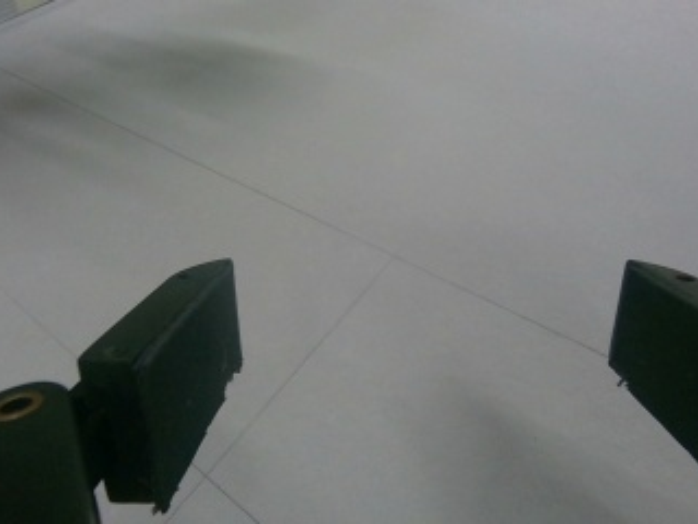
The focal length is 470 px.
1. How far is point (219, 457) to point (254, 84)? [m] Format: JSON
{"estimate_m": 0.204}
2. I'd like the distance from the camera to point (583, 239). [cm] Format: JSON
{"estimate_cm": 16.7}
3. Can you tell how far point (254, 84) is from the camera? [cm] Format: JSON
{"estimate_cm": 26.8}
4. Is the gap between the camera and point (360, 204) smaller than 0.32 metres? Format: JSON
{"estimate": true}
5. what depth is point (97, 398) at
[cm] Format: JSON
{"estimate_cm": 6.7}
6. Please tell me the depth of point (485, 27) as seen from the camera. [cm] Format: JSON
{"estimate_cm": 27.8}
